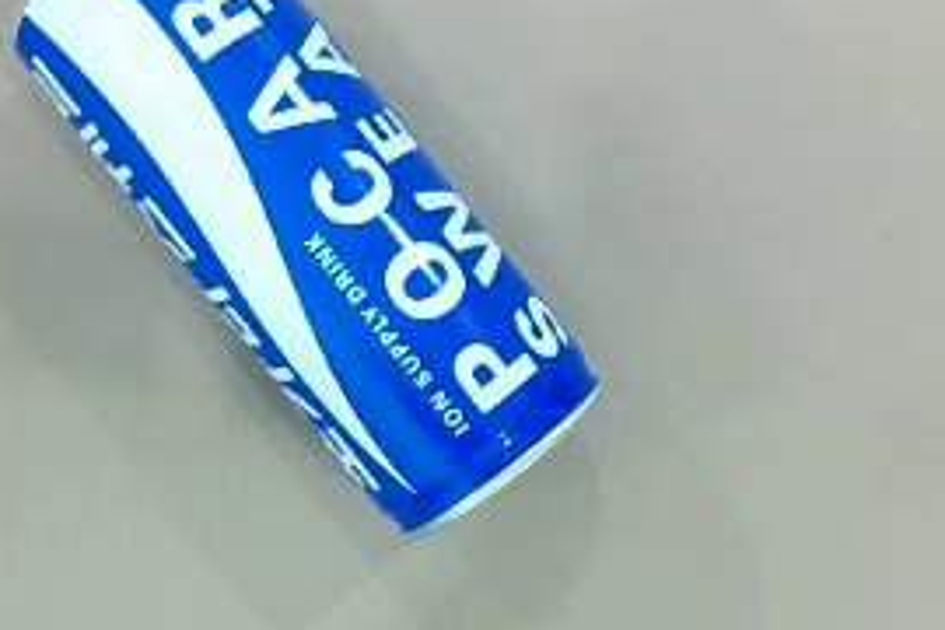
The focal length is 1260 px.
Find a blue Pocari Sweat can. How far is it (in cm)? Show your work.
Location: (169, 43)
Edge pixels: (201, 284), (400, 125)
Apparent span = sqrt((400 - 201)^2 + (284 - 125)^2) = 255 px
Real span: about 4.9 cm
Depth = focal length * real span / apparent span = 1260 * 4.9 / 255 = 24.2 cm
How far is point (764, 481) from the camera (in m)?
0.285
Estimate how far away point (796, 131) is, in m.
0.279
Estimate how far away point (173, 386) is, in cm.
27.8
